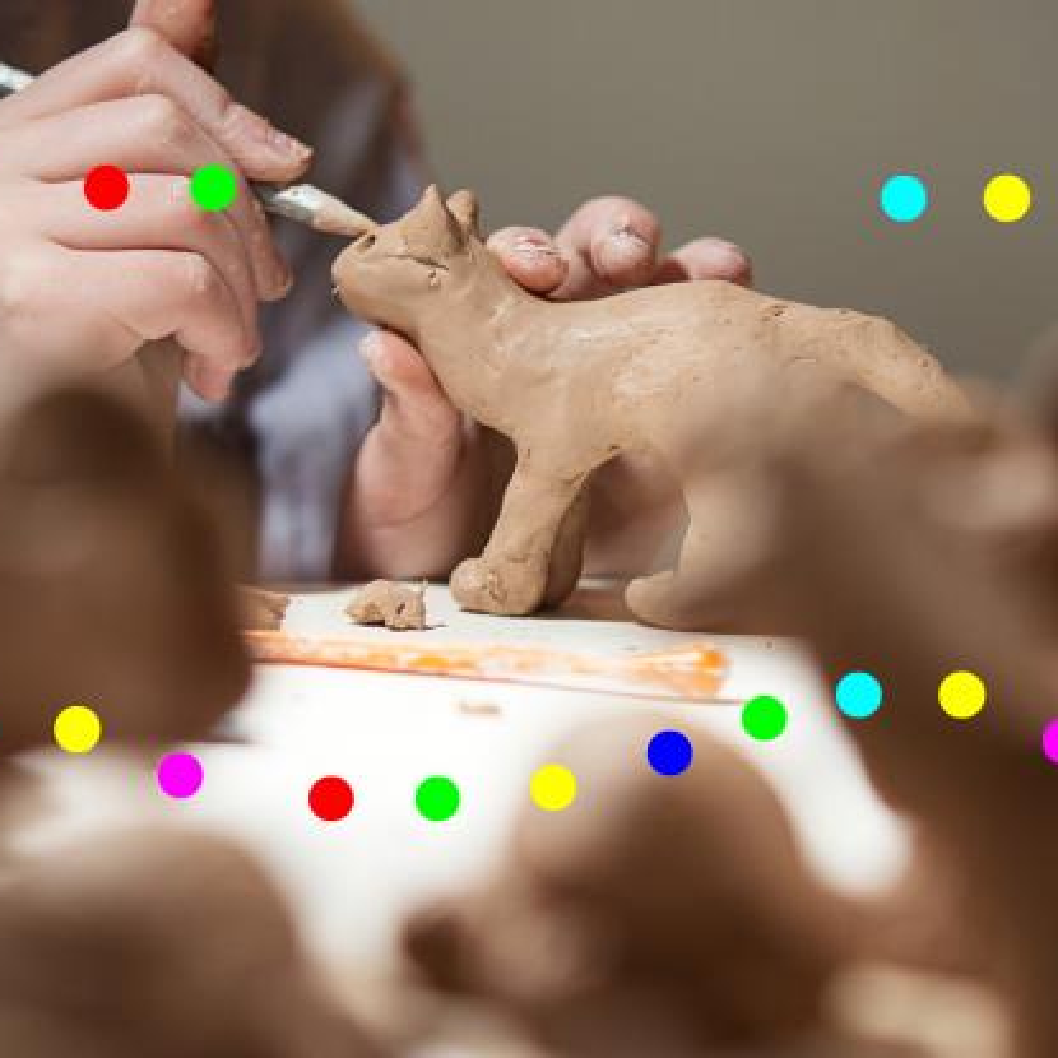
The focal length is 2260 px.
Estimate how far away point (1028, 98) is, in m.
0.338
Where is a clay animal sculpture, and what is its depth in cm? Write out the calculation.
Position in the image: (600, 383)
Endpoints: (345, 302), (972, 414)
Apparent size = √((972 - 345)² + (414 - 302)²) = 637 px
True size ≈ 13.5 cm
Distance from the camera = focal length × true size / apparent size = 2260 × 13.5 / 637 = 47.9 cm
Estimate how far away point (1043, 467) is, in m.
0.288
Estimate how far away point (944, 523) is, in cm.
29.2
